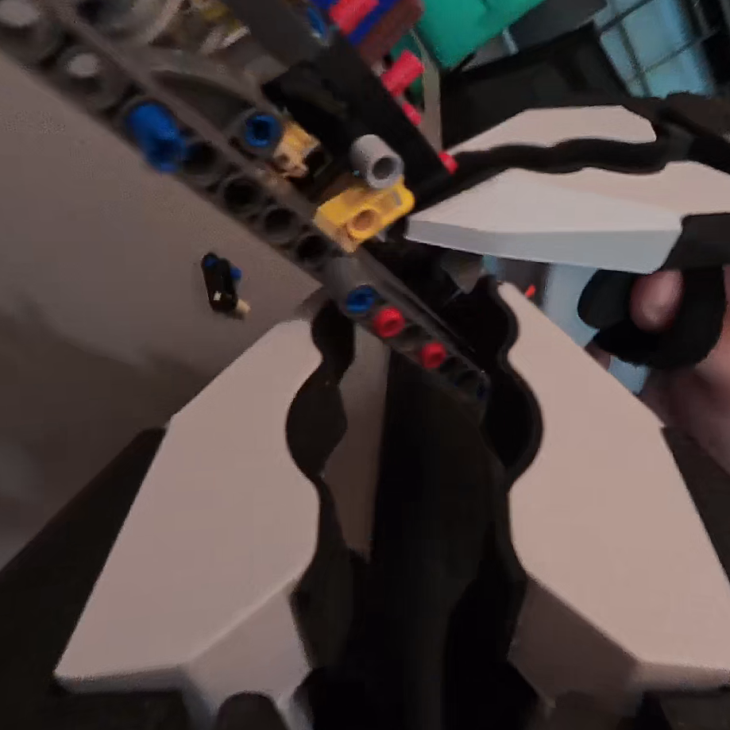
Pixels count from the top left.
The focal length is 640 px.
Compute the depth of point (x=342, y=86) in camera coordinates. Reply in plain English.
The depth of point (x=342, y=86) is 4.4 inches.
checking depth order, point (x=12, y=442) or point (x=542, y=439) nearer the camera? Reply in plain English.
Of point (x=12, y=442) and point (x=542, y=439), the shallower in depth is point (x=542, y=439).
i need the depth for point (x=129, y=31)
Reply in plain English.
Seen from the camera, point (x=129, y=31) lies at a depth of 3.2 inches.
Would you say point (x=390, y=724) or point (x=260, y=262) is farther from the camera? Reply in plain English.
Checking point (x=390, y=724) against point (x=260, y=262), the farther from the camera turns out to be point (x=260, y=262).
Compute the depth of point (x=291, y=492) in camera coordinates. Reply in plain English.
In camera coordinates, point (x=291, y=492) has a depth of 3.3 inches.
